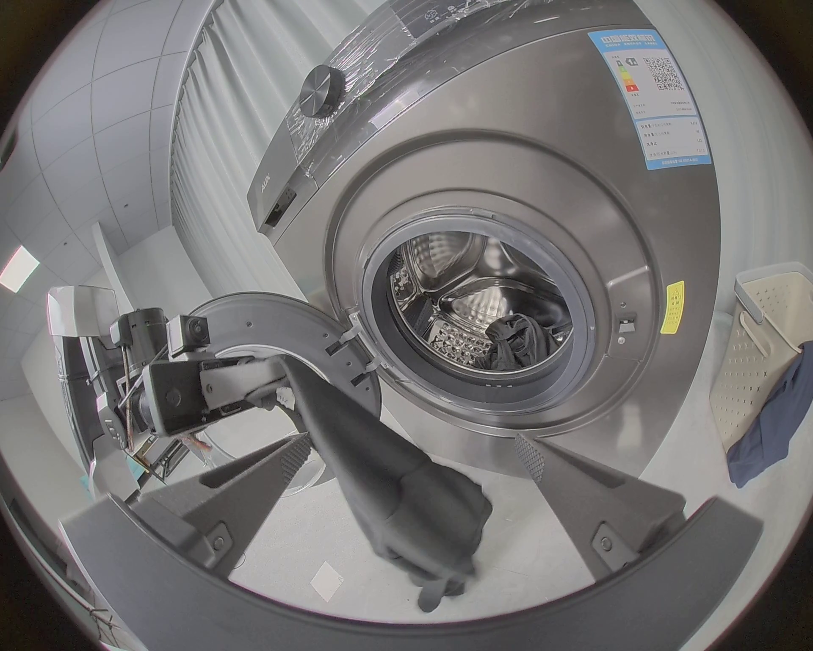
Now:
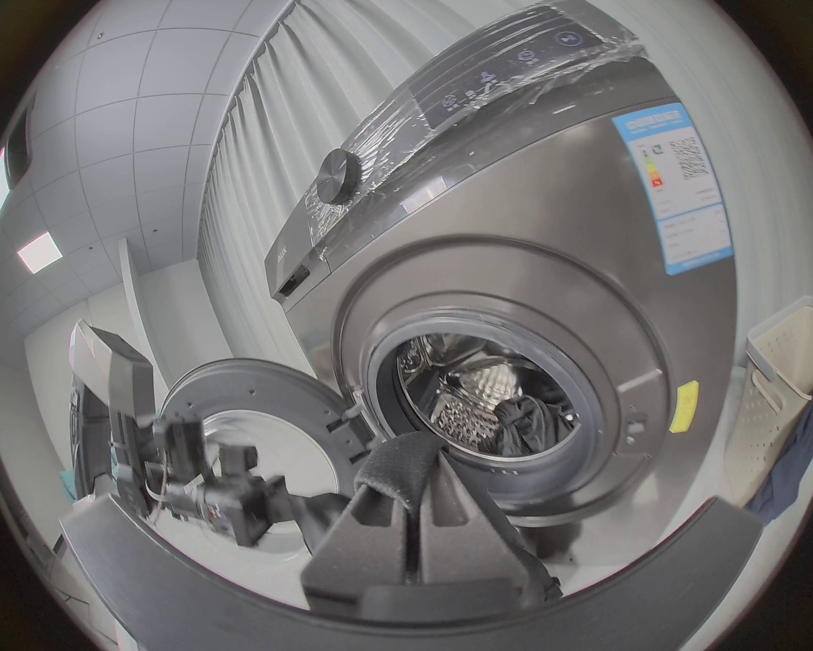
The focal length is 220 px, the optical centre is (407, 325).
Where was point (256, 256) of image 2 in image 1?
[234, 207]
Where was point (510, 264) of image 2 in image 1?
[498, 157]
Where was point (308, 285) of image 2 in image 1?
[296, 207]
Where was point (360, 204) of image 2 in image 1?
[345, 112]
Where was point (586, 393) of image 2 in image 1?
[576, 286]
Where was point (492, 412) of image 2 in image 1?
[484, 335]
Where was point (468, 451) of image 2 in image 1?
[464, 368]
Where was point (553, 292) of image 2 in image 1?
[540, 184]
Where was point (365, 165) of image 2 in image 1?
[348, 77]
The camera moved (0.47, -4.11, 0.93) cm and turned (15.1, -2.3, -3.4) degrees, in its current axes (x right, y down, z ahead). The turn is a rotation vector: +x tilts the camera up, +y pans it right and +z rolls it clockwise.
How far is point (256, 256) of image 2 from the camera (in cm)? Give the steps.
Match in image 1: (234, 207)
Lens distortion: too large to triangulate
Estimated depth ≈ 142.9 cm
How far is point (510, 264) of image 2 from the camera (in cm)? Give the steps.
Match in image 1: (498, 157)
Lens distortion: too large to triangulate
Estimated depth ≈ 15.9 cm
